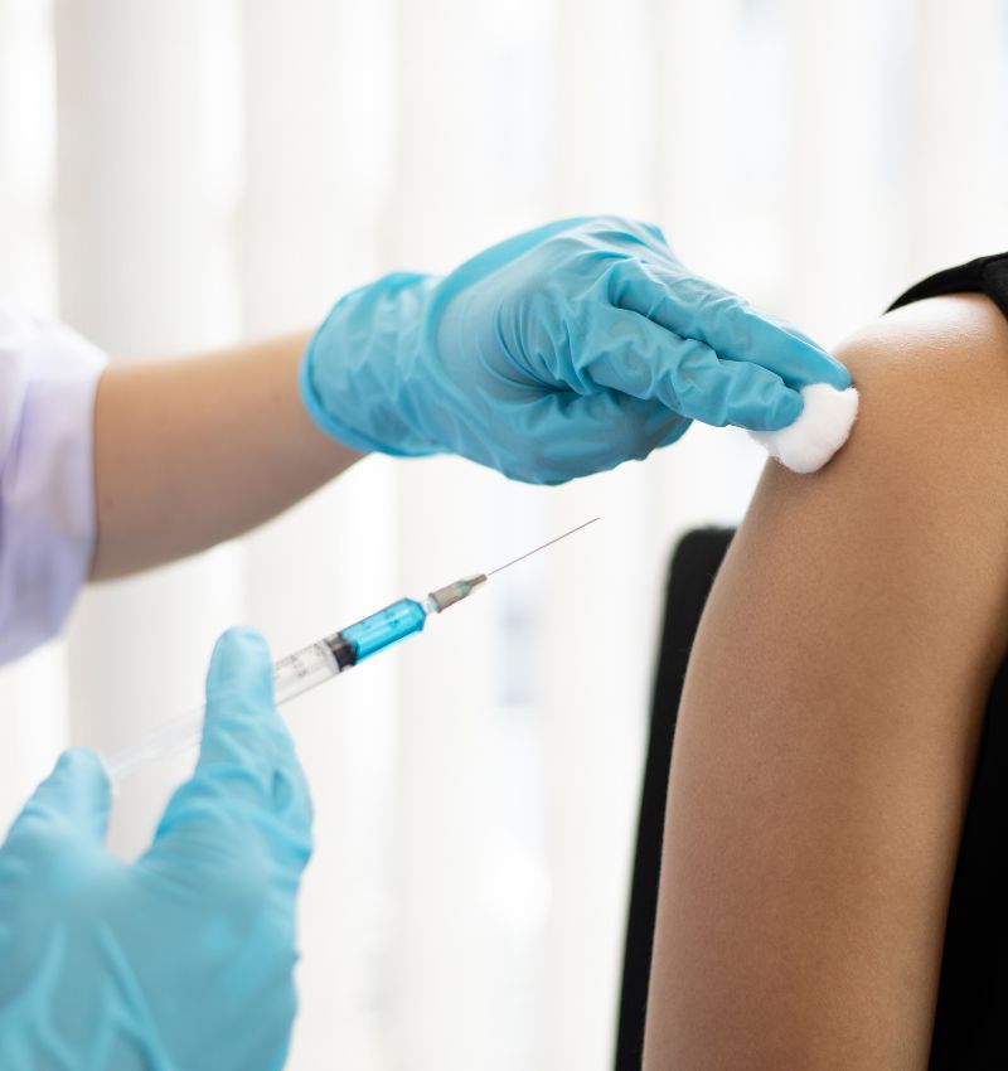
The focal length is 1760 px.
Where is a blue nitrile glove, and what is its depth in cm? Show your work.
Position in the image: (555, 357)
Edges: (301, 368), (830, 357)
Size in the image = sqrt((830 - 301)**2 + (368 - 357)**2) = 529 px
Physical size ~ 17.8 cm
Depth = focal length * physical size / size in the image = 1760 * 17.8 / 529 = 59.2 cm
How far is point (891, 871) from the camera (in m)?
0.507
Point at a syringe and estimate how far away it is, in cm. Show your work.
Position in the image: (318, 660)
Edges: (110, 770), (594, 521)
Size in the image = sqrt((594 - 110)**2 + (770 - 521)**2) = 544 px
Physical size ~ 17.5 cm
Depth = focal length * physical size / size in the image = 1760 * 17.5 / 544 = 56.6 cm
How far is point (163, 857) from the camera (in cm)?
49.8
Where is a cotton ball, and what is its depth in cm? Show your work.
Position in the image: (813, 429)
Edges: (778, 460), (856, 391)
Size in the image = sqrt((856 - 778)**2 + (460 - 391)**2) = 104 px
Physical size ~ 3.0 cm
Depth = focal length * physical size / size in the image = 1760 * 3.0 / 104 = 50.8 cm
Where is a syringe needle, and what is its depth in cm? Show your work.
Position in the image: (542, 547)
Edges: (486, 575), (600, 518)
Size in the image = sqrt((600 - 486)**2 + (575 - 518)**2) = 127 px
Physical size ~ 4.0 cm
Depth = focal length * physical size / size in the image = 1760 * 4.0 / 127 = 55.4 cm
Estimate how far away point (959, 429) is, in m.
0.512
